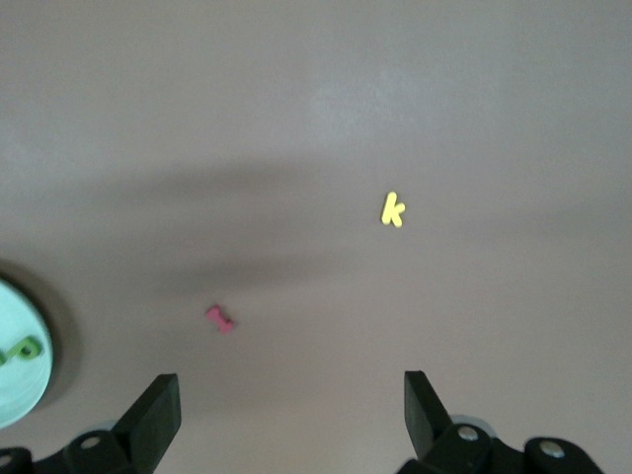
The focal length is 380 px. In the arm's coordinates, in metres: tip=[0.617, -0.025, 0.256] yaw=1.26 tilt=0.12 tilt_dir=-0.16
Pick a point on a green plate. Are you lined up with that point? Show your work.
Green plate: pixel (25, 338)
Where the gripper would land: (301, 238)
Gap right in the image ≈ -0.310 m
Gap up in the image ≈ -0.107 m
Image right, in the arm's axes = (cos(yaw), sin(yaw)) = (cos(1.26), sin(1.26)) = (0.306, 0.952)
Image up, in the arm's axes = (-sin(yaw), cos(yaw)) = (-0.952, 0.306)
Move = gap right × image right + gap up × image up = -0.310 × (0.306, 0.952) + (-0.107) × (-0.952, 0.306) = (0.007, -0.328) m
Goal = tip + move = (0.617, -0.025) + (0.007, -0.328) = (0.624, -0.353) m
Distance to move = √(0.007² + (-0.328)²) = 0.328 m
Lined up (within 0.02 m)? 0.328 ≥ 0.02, so no
